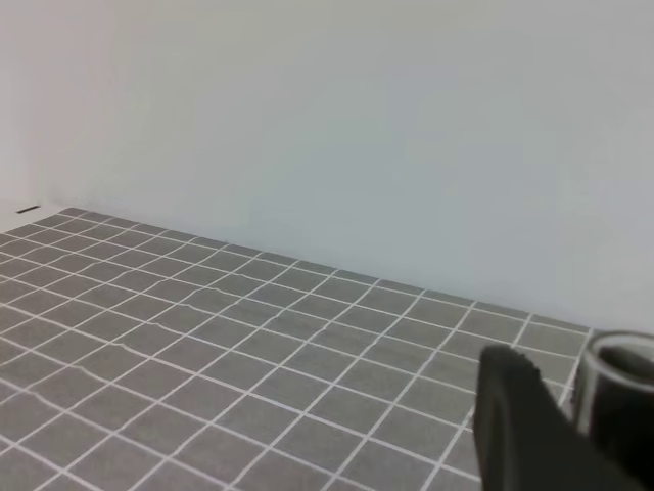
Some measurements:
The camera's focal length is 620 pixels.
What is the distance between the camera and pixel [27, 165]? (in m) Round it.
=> 0.85 m
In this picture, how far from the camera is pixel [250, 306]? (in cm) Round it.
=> 56 cm
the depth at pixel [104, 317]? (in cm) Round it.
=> 54 cm
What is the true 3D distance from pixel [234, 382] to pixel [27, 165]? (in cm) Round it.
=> 56 cm
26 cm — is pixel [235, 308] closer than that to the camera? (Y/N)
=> N
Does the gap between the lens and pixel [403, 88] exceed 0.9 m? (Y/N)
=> N
